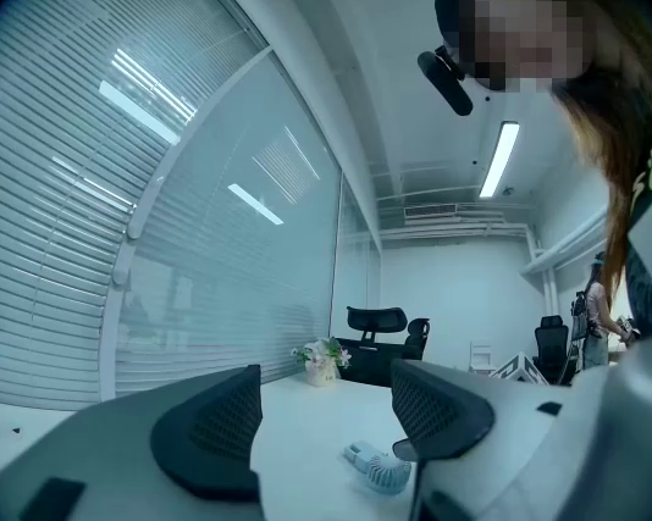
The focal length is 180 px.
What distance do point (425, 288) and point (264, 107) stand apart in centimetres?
336.9

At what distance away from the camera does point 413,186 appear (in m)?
2.89

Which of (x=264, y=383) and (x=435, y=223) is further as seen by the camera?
(x=435, y=223)

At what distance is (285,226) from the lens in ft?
2.64

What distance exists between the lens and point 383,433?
0.32 metres

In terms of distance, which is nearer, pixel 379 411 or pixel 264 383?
pixel 379 411

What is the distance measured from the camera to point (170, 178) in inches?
14.17

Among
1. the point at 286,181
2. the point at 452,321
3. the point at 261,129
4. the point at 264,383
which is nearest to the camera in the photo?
the point at 264,383

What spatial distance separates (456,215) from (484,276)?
125.9 centimetres

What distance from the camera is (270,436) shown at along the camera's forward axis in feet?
0.92

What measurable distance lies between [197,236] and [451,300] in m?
3.58

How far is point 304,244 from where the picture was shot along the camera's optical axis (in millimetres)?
947

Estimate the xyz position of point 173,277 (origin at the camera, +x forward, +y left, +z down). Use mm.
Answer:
(369, 367, 38)

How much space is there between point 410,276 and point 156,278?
349.0cm

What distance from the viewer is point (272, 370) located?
2.139 ft

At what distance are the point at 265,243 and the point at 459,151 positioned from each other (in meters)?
2.96

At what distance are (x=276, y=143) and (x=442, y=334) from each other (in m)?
3.44

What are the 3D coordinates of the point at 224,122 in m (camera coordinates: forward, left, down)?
(0.499, 0.344, -0.473)

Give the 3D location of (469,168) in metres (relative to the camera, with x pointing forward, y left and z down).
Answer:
(2.291, -2.229, -1.456)

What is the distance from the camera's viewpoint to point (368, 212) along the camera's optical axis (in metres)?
2.42

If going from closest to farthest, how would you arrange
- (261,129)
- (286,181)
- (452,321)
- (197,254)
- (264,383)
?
(197,254)
(264,383)
(261,129)
(286,181)
(452,321)

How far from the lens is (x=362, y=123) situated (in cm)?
211.2

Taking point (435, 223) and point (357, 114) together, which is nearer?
point (357, 114)
